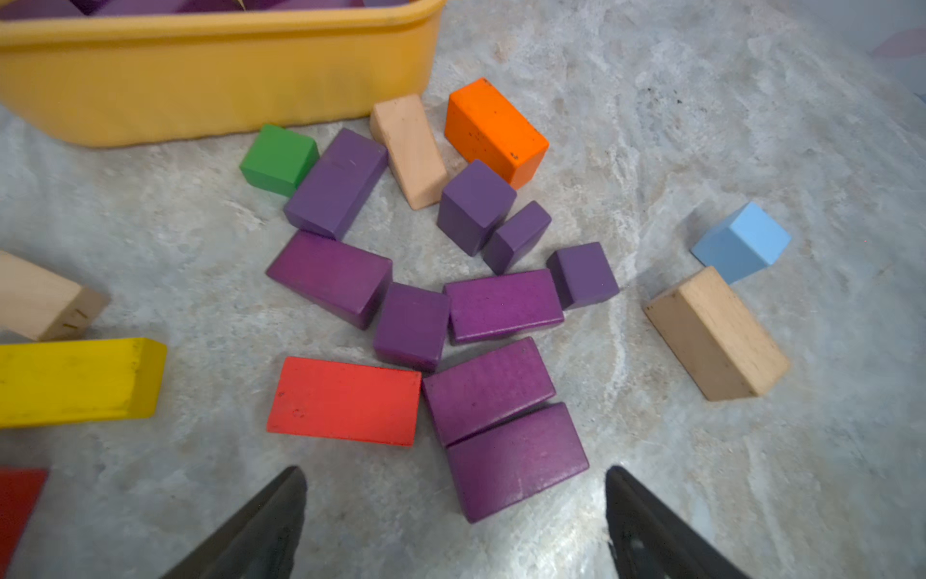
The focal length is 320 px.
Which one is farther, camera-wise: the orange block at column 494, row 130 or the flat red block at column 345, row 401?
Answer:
the orange block
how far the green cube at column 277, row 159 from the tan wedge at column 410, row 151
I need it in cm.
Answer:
about 8 cm
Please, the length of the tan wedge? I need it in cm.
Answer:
about 7 cm
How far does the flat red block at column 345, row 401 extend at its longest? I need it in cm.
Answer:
about 6 cm
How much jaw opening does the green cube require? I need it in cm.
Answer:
about 3 cm
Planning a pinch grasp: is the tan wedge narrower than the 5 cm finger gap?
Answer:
yes
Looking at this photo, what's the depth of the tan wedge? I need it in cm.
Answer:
about 20 cm
